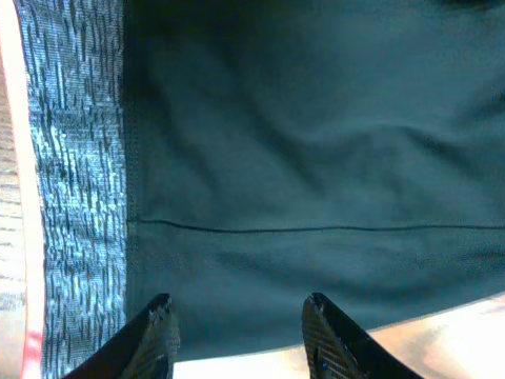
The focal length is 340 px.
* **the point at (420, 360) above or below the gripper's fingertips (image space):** below
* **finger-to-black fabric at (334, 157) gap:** 4.8 in
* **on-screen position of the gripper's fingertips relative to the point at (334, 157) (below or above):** below
